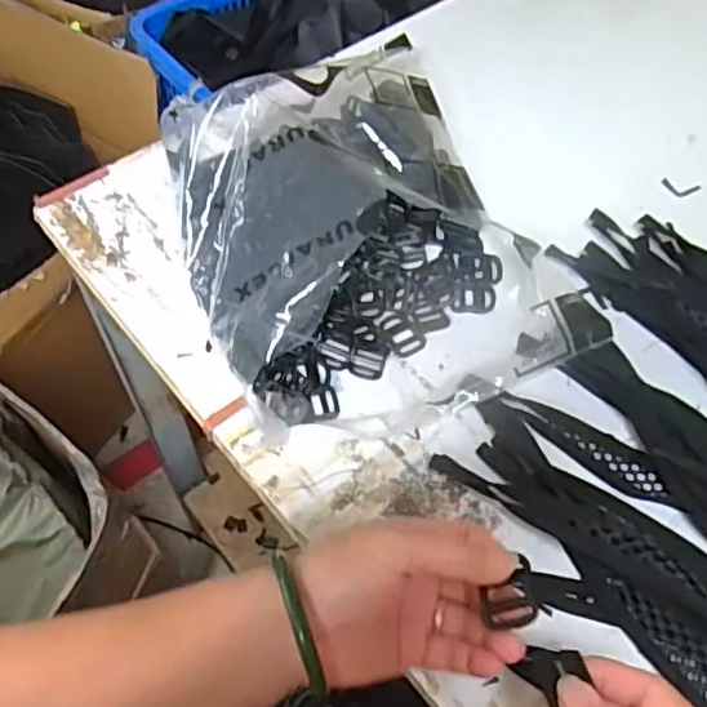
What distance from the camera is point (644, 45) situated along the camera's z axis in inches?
29.71

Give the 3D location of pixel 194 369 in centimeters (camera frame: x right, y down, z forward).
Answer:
(-11.8, 1.2, 54.3)

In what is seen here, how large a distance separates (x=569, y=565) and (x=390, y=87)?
0.429m

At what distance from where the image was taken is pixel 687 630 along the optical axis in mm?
437

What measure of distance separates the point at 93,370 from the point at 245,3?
56.6 centimetres

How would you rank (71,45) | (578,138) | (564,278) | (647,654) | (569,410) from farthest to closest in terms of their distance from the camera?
(71,45) → (578,138) → (564,278) → (569,410) → (647,654)

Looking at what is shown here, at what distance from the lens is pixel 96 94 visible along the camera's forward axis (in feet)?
3.476

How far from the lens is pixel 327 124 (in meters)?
0.618

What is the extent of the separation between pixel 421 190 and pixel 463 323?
118 mm

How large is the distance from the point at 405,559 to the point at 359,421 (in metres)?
0.186

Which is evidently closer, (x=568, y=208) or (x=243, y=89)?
(x=243, y=89)

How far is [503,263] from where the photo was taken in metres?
0.595

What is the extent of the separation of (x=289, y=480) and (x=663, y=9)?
2.154ft

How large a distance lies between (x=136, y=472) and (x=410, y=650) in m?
1.001

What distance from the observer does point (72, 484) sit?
741 mm

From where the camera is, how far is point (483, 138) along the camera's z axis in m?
0.673

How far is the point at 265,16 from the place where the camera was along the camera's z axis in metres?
1.079

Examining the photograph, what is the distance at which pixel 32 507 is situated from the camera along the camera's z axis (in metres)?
0.732

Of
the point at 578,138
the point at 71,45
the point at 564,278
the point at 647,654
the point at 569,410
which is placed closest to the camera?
the point at 647,654

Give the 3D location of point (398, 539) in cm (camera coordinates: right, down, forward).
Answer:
(2.1, 8.8, 34.3)

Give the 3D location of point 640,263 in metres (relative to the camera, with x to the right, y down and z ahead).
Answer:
(0.237, -0.074, 0.604)

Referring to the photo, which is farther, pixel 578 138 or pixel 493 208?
pixel 578 138

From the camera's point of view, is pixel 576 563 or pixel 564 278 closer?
pixel 576 563
